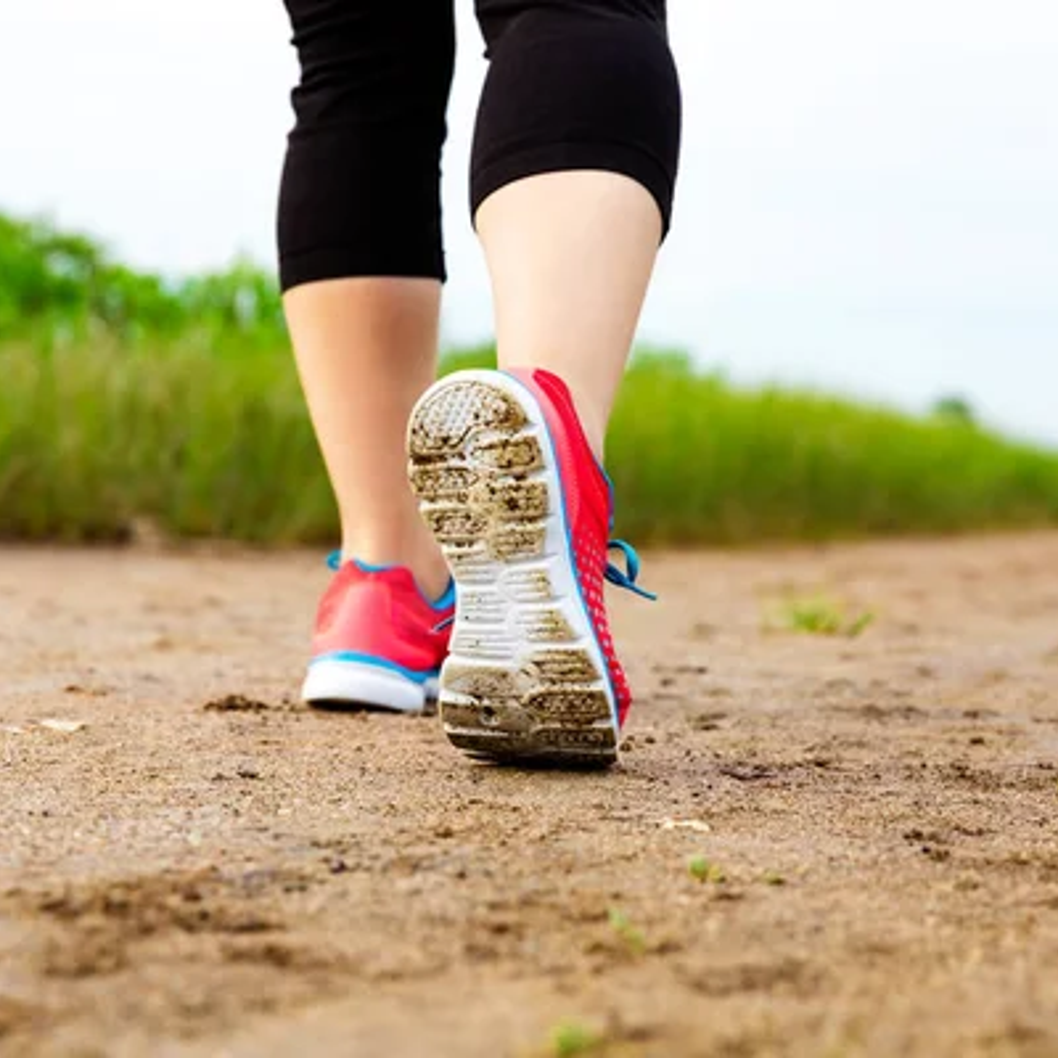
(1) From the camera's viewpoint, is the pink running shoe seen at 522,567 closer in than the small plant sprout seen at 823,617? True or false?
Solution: true
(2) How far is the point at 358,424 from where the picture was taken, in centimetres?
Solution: Depth: 165.8 cm.
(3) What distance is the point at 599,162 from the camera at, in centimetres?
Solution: Approximately 137.5 cm.
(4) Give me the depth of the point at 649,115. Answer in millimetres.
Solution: 1398 mm.
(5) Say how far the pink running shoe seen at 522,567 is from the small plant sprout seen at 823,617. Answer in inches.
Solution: approx 47.8 in
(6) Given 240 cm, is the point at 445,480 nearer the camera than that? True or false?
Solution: true
